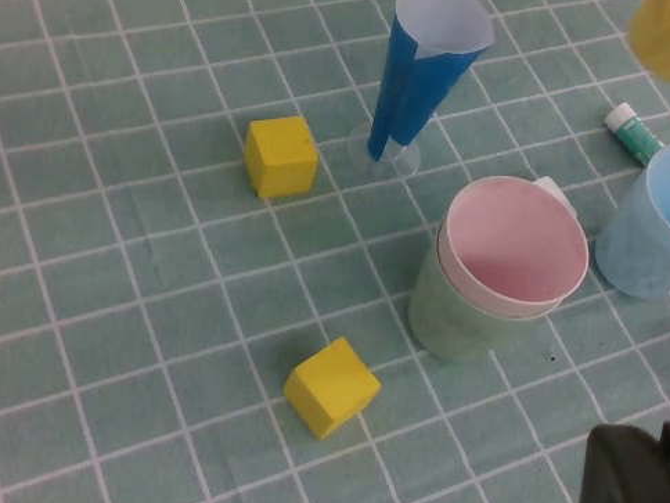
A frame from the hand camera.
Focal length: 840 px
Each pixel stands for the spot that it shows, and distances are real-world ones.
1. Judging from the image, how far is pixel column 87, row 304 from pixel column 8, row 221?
~7.4 centimeters
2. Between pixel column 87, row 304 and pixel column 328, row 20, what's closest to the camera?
pixel column 87, row 304
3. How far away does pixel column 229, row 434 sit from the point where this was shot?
~47.3 centimeters
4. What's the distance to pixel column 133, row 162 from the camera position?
~55.5 centimeters
